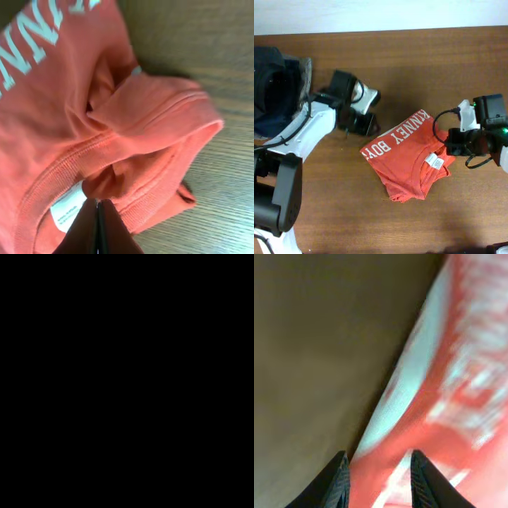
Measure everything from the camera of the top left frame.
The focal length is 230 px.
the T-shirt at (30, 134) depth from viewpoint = 16.0 centimeters
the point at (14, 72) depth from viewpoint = 17.9 centimeters
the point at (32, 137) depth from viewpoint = 15.9 centimeters
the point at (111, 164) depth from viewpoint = 15.8 centimeters
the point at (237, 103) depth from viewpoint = 15.7 centimeters
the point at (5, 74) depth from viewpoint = 18.1 centimeters
